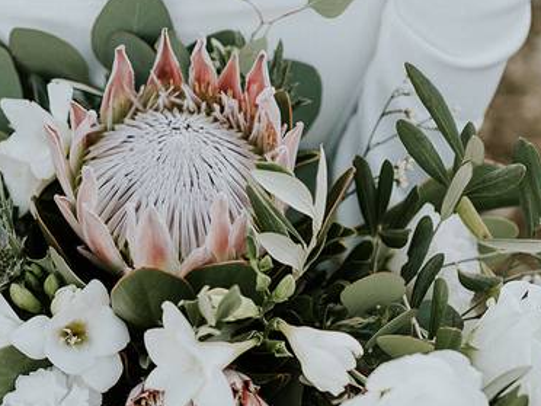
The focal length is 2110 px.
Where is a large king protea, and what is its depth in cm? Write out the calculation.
Location: (170, 160)
Edge pixels: (83, 239), (269, 73)
Span in pixels = √((269 − 83)² + (239 − 73)²) = 249 px
Actual span ≈ 12.3 cm
Depth = focal length × actual span ÷ span in pixels = 2110 × 12.3 ÷ 249 = 104.2 cm
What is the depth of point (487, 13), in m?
1.140
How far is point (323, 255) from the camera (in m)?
1.091
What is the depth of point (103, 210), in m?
1.045
